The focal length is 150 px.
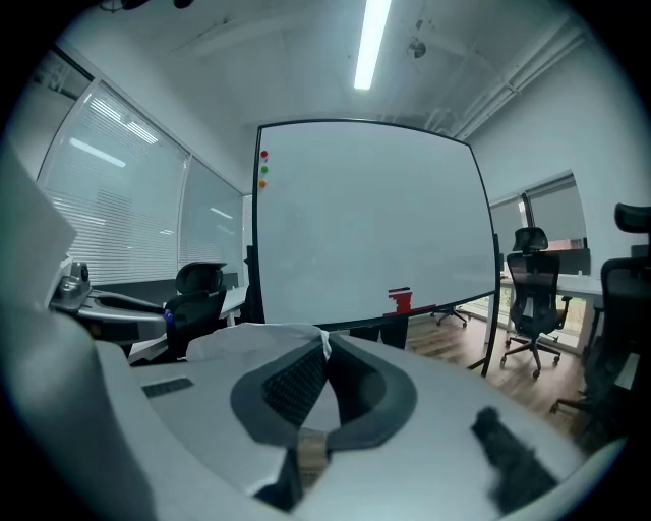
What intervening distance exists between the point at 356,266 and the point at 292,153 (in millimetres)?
531

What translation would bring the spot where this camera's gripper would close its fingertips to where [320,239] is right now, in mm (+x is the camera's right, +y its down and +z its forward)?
(-18, -127, 446)

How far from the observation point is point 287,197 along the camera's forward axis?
55.1cm

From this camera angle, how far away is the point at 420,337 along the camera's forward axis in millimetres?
1769

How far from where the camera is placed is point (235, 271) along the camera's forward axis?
2.201 meters

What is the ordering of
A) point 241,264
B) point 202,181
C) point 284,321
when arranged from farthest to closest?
point 241,264 → point 202,181 → point 284,321

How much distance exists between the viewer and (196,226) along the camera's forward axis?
1.446 m

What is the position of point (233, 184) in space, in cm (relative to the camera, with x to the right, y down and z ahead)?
(-154.2, -122.9, 212.9)

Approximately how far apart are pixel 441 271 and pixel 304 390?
70.9 centimetres

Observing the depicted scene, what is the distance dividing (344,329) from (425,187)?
688 millimetres

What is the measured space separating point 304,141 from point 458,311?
3.173 meters

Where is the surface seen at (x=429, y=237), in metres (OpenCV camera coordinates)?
(0.426, -0.093, 0.570)

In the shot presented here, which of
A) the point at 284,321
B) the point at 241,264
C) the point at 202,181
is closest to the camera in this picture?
the point at 284,321

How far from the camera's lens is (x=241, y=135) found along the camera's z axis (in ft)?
7.092

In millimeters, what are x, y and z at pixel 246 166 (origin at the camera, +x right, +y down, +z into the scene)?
(-1500, -1729, 2384)

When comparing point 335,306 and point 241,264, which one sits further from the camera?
point 241,264

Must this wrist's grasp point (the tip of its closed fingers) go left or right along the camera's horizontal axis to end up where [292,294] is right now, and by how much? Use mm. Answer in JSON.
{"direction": "left", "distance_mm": 123}

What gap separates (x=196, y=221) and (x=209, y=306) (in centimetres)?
131.5

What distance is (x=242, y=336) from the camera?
0.136m

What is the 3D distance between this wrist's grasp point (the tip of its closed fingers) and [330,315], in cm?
46.9

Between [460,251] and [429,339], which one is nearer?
[460,251]

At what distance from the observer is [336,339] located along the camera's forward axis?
96 mm

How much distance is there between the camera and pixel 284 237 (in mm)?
548

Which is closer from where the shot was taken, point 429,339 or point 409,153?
point 409,153

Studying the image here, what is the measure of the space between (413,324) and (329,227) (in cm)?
248.3

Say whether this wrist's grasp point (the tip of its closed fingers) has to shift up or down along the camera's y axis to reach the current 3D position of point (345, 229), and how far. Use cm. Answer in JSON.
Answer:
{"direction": "up", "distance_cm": 16.5}

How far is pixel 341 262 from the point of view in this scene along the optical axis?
0.554 m
